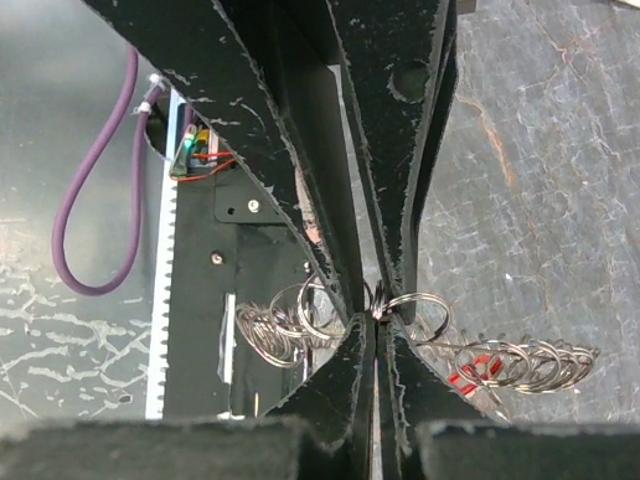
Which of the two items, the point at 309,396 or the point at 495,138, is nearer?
the point at 309,396

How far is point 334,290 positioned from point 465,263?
31.1cm

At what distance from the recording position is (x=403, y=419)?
0.252ft

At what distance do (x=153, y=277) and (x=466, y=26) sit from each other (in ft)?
1.15

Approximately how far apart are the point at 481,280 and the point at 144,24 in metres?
0.38

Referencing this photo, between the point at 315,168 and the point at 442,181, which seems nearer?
the point at 315,168

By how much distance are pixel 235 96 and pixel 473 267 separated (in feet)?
1.18

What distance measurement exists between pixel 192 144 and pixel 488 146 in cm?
25.3

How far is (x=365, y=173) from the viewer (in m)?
0.12

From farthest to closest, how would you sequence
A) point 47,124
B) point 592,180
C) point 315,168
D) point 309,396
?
1. point 47,124
2. point 592,180
3. point 315,168
4. point 309,396

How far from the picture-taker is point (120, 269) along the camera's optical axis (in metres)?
0.46

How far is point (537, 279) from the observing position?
1.387 feet

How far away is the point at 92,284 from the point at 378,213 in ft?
1.30

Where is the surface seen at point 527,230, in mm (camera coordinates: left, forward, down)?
(-174, 432, -9)

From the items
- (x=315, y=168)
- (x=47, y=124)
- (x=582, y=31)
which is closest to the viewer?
(x=315, y=168)

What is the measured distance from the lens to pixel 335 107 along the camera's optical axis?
132mm

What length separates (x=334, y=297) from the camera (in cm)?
14.7

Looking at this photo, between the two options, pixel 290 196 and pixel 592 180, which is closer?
pixel 290 196

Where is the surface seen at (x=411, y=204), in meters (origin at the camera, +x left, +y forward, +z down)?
(-0.021, 0.123, -0.008)

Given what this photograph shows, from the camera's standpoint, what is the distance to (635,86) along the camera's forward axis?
44.7cm

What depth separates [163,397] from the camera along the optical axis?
437 mm

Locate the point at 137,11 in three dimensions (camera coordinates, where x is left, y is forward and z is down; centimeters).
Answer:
(2.8, 9.0, -3.6)

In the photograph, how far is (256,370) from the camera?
0.43 metres
